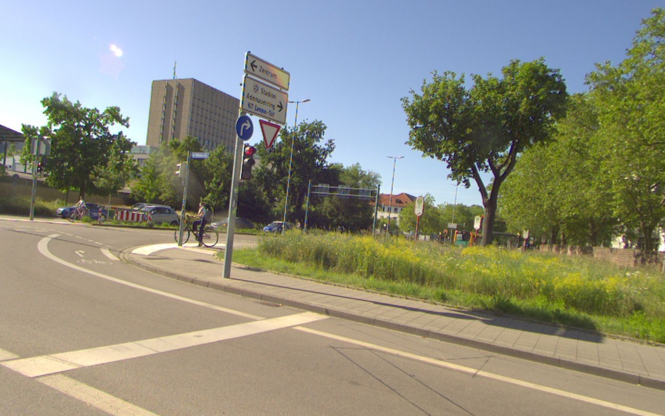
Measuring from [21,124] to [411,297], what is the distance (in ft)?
163

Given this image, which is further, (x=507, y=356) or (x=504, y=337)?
(x=504, y=337)

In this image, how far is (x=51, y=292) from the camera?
7.85 m

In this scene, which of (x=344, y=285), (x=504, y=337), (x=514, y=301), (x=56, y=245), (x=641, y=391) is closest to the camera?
(x=641, y=391)

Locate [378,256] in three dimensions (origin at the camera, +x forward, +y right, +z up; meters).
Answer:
(14.49, 1.30, -1.34)

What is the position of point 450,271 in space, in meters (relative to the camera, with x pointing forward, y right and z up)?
(14.04, 3.20, -1.69)

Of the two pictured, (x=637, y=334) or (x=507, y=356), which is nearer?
(x=507, y=356)

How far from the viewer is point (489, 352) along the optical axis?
8.27 m

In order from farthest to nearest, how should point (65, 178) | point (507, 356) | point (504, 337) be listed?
1. point (65, 178)
2. point (504, 337)
3. point (507, 356)

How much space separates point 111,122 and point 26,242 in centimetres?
4273

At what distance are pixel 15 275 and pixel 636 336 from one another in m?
12.0

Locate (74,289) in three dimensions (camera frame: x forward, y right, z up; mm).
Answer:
(8461, -4601, -1401)

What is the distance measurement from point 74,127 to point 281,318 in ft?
171

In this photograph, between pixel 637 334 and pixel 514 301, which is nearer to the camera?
pixel 637 334

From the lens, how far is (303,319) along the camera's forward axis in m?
8.74

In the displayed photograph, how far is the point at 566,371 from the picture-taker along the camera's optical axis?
7627 millimetres

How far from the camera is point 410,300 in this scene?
39.1 ft

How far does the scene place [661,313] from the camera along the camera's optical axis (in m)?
11.5

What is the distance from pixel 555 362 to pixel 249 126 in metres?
8.03

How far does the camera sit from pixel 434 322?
9631 mm

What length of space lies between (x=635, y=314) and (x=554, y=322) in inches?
65.4

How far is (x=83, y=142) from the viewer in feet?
161

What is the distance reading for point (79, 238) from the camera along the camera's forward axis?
17.2 metres
